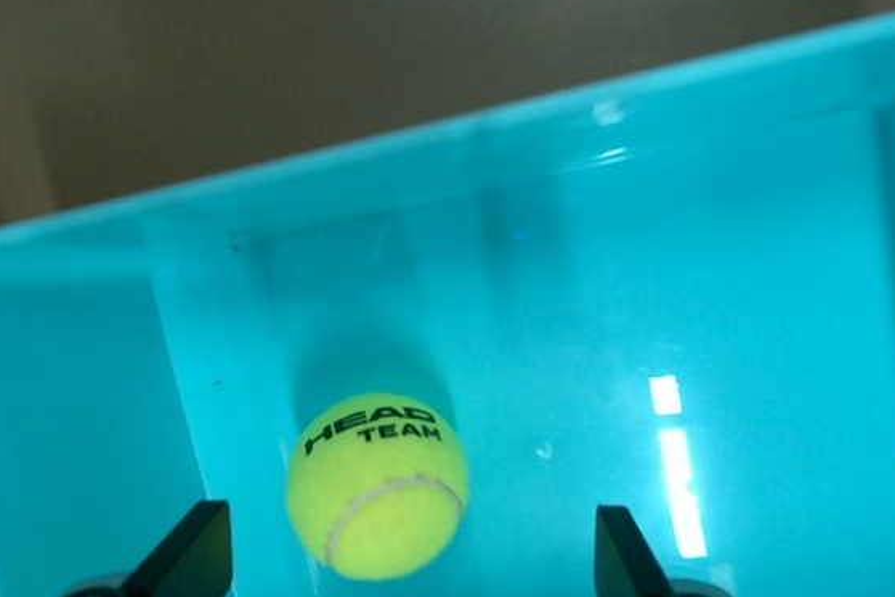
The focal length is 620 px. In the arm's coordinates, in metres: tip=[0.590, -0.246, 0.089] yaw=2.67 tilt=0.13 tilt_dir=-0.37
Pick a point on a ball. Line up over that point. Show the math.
Ball: pixel (379, 475)
Where the gripper would land: (440, 459)
Offset right in the picture ≈ -0.019 m
Offset up in the picture ≈ -0.002 m
Picture right, in the arm's axes = (cos(yaw), sin(yaw)) = (cos(2.67), sin(2.67)) = (-0.891, 0.454)
Picture up, in the arm's axes = (-sin(yaw), cos(yaw)) = (-0.454, -0.891)
Move = offset right × picture right + offset up × picture up = -0.019 × (-0.891, 0.454) + (-0.002) × (-0.454, -0.891) = (0.018, -0.007) m
Target = tip + move = (0.590, -0.246) + (0.018, -0.007) = (0.608, -0.253) m
Distance to move = √(0.018² + (-0.007)²) = 0.019 m
Lined up before the move (within 0.02 m)? 0.019 < 0.02, so yes
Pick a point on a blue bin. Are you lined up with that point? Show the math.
Blue bin: pixel (674, 289)
Where the gripper would land: (440, 459)
Offset right in the picture ≈ 0.082 m
Offset up in the picture ≈ 0.051 m
Picture right, in the arm's axes = (cos(yaw), sin(yaw)) = (cos(2.67), sin(2.67)) = (-0.891, 0.454)
Picture up, in the arm's axes = (-sin(yaw), cos(yaw)) = (-0.454, -0.891)
Move = offset right × picture right + offset up × picture up = 0.082 × (-0.891, 0.454) + 0.051 × (-0.454, -0.891) = (-0.096, -0.008) m
Target = tip + move = (0.590, -0.246) + (-0.096, -0.008) = (0.494, -0.254) m
Distance to move = √((-0.096)² + (-0.008)²) = 0.096 m
Lined up (within 0.02 m)? 0.096 ≥ 0.02, so no
